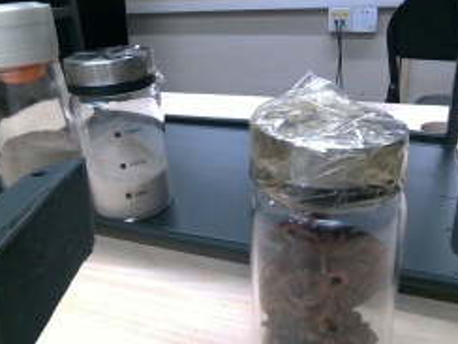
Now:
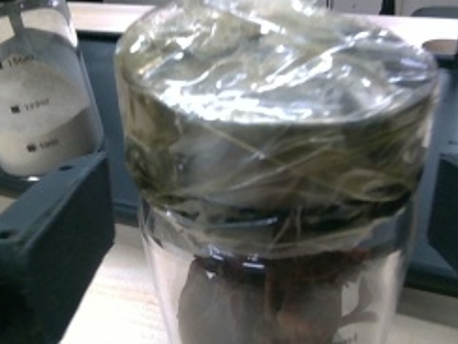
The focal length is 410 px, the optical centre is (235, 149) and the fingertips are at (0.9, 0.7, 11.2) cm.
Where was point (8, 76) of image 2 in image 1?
[109, 144]
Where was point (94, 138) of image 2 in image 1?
[169, 191]
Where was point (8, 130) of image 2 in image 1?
[113, 182]
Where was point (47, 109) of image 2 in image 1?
[138, 169]
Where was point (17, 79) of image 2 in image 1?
[114, 147]
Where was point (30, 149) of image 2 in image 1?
[128, 196]
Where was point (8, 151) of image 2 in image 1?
[111, 197]
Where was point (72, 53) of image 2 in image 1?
[158, 130]
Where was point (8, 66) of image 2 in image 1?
[123, 136]
